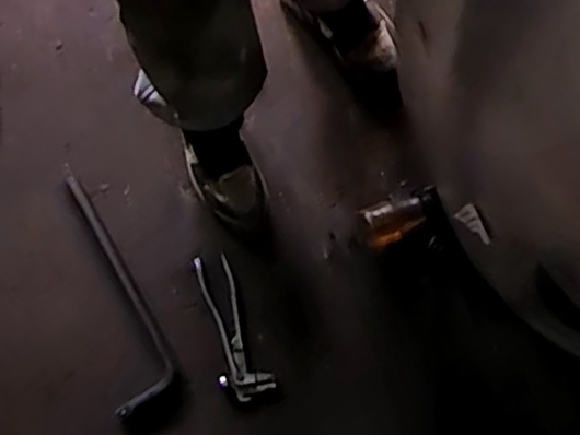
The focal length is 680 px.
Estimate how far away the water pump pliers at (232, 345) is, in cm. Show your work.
Opposite edges: (197, 256), (254, 397)
Actual size across the view ~ 26.1 cm
Size in the image = sqrt((254 - 197)**2 + (397 - 256)**2) = 152 px
Depth = focal length * actual size / size in the image = 680 * 26.1 / 152 = 116.8 cm
